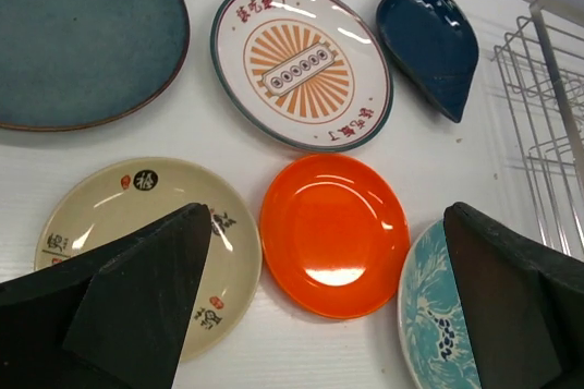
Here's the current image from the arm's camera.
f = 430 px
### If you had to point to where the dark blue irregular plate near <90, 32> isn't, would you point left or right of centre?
right

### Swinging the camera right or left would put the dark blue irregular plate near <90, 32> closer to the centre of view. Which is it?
left

